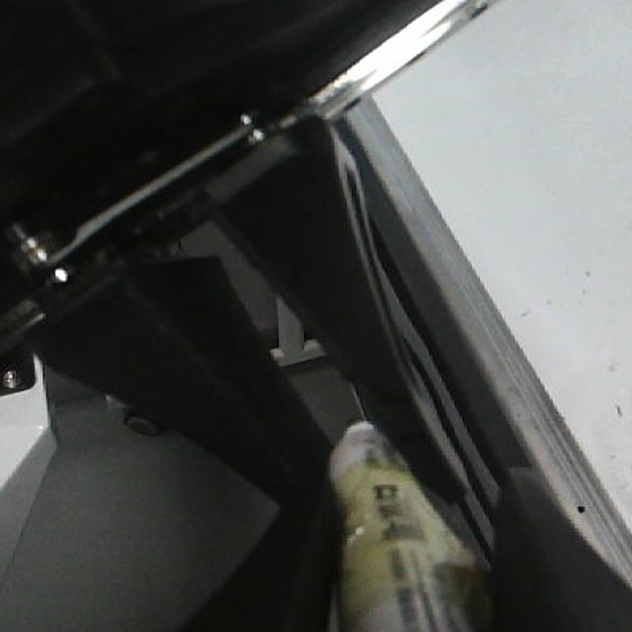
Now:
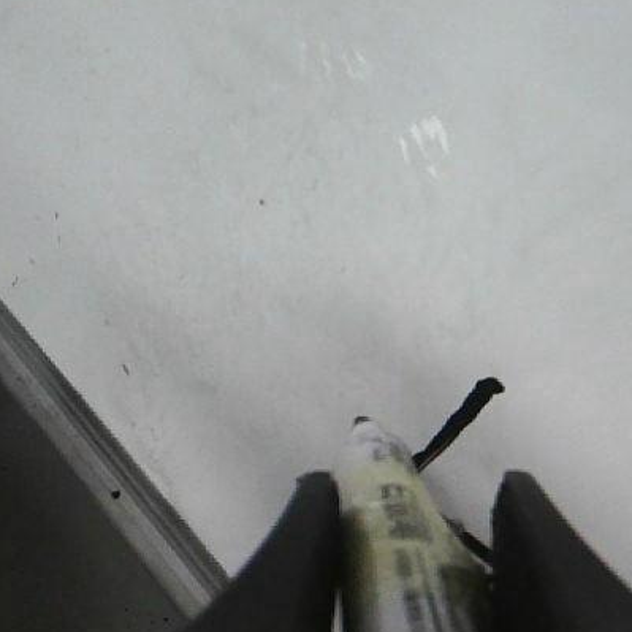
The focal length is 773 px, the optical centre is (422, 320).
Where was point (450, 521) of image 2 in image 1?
on the gripper
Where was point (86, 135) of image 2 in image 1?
out of view
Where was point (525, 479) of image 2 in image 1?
on the gripper
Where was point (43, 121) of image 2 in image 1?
[599, 200]
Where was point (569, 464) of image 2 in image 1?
out of view
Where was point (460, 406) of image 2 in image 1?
out of view
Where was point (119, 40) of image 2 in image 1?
out of view
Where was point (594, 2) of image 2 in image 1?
out of view
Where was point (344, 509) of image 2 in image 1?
on the gripper
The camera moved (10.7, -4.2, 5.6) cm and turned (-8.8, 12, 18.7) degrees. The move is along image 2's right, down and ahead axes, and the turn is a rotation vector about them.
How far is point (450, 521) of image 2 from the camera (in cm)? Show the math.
In image 1: it moves with the camera, so can't triangulate
Depth ≈ 9.4 cm
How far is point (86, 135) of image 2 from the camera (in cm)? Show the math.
In image 1: out of view, so can't triangulate
Depth ≈ 25.4 cm
